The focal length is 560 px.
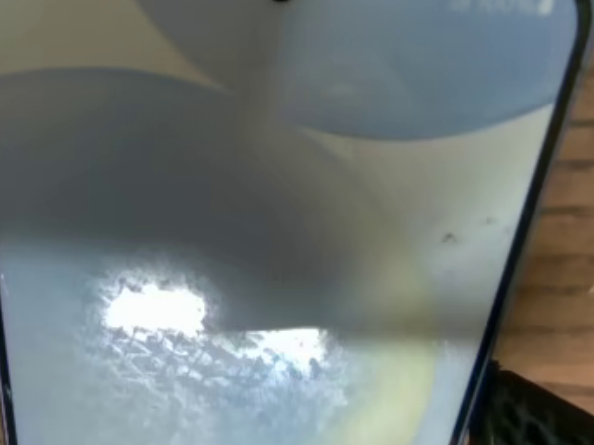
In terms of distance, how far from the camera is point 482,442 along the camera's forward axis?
104 millimetres

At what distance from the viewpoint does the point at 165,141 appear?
6.9 cm

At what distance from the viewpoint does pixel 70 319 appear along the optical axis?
3.11 inches

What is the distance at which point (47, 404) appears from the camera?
3.36 inches

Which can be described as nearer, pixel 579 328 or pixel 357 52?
pixel 357 52

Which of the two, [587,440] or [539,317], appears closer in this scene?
[587,440]

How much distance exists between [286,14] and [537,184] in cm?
4.1

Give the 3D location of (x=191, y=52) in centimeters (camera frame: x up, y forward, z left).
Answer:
(2.0, 6.5, 1.3)

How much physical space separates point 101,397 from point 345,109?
0.057 m

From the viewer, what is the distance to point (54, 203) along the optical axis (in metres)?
0.071

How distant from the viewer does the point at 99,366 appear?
8.3 centimetres

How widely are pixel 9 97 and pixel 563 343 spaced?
0.320ft

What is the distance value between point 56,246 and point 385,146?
4.6 centimetres

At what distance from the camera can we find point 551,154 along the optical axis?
7.8 centimetres

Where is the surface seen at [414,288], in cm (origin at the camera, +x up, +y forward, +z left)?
(-0.9, 8.5, -1.6)

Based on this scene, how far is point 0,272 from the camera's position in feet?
0.245

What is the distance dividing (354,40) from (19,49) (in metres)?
0.040

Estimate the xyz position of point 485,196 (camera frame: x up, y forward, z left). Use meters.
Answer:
(0.004, 0.079, -0.025)

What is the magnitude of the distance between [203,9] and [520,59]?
0.038 metres

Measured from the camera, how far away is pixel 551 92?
0.242 feet
